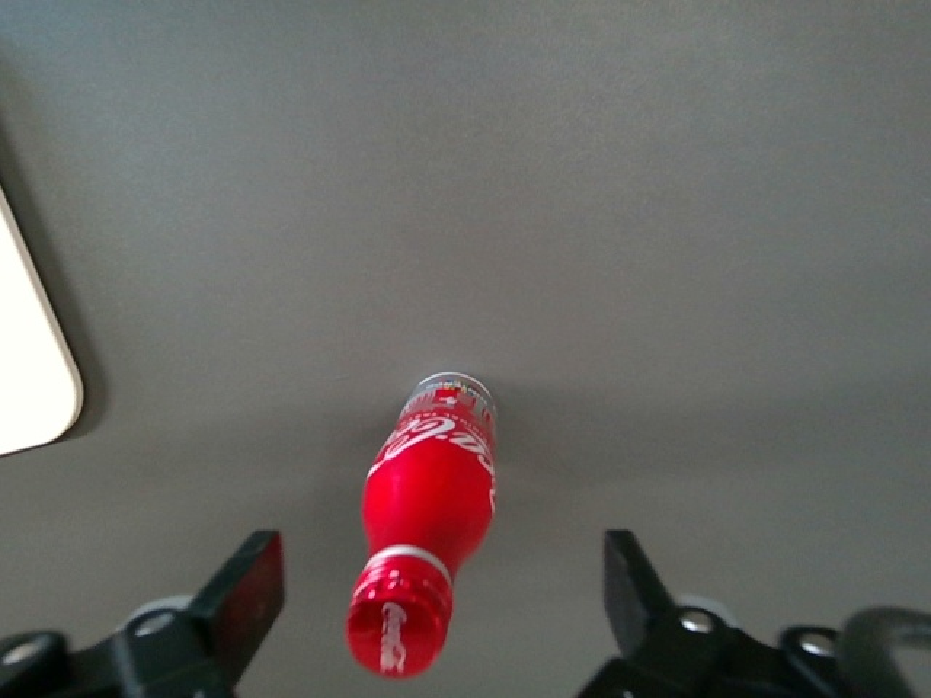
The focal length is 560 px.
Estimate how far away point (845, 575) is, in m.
0.33
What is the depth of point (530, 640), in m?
0.34
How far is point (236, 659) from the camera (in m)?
0.11
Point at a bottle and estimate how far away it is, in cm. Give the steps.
Position in the image: (428, 498)
Edges: (362, 509), (482, 539)
Apparent size = √((482 − 362)² + (539 − 509)²) = 124 px
Actual size ≈ 4.1 cm
Depth = focal length × actual size / apparent size = 560 × 4.1 / 124 = 18.5 cm
